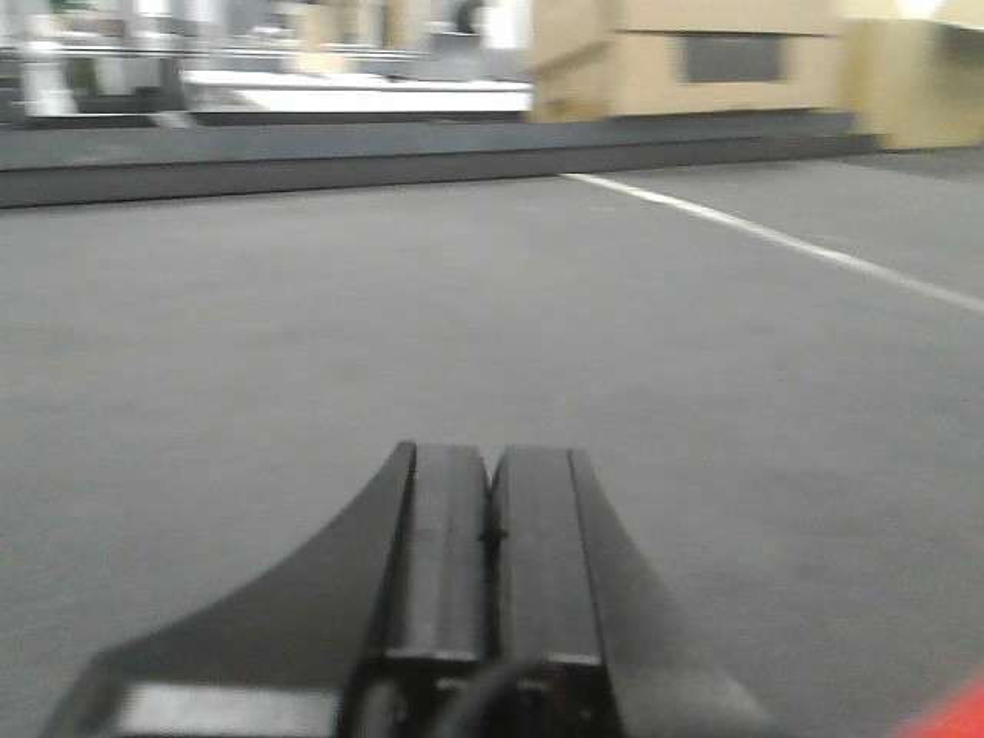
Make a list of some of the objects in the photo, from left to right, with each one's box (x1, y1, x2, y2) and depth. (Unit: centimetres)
1. cardboard box: [532, 34, 841, 121], 113.8 cm
2. cardboard box: [846, 20, 984, 149], 145.7 cm

